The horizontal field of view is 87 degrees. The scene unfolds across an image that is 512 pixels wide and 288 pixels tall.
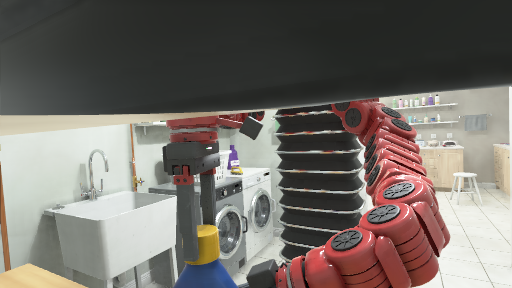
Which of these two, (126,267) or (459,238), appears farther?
(459,238)

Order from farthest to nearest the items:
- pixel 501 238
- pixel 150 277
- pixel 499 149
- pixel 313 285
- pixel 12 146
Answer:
1. pixel 499 149
2. pixel 501 238
3. pixel 150 277
4. pixel 12 146
5. pixel 313 285

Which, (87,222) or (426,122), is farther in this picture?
(426,122)

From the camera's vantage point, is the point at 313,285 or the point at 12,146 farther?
the point at 12,146

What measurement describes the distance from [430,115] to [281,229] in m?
4.126

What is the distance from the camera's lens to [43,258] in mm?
1705

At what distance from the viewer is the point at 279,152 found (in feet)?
3.475

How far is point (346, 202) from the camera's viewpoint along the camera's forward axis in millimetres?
971

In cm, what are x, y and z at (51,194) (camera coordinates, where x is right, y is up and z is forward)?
(-132.1, -32.6, 175.2)

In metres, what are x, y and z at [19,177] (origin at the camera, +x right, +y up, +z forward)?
(-1.404, -0.199, 1.610)

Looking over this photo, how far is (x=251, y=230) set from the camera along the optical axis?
8.953ft

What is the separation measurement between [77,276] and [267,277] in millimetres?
2121

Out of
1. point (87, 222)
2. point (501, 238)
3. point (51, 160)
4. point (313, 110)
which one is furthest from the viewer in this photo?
point (501, 238)

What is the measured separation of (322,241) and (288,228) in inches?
5.53

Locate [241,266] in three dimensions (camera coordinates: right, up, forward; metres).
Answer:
(-0.135, -1.137, 2.518)

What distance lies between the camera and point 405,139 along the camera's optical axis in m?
0.610

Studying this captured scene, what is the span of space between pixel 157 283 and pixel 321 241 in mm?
1917

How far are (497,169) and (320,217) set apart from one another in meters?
5.499

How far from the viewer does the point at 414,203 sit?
1.092ft

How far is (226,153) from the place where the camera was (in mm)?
2319

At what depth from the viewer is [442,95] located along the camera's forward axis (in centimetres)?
525.8

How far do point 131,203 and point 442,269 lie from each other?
8.748 feet

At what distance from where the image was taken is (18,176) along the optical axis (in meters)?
1.606
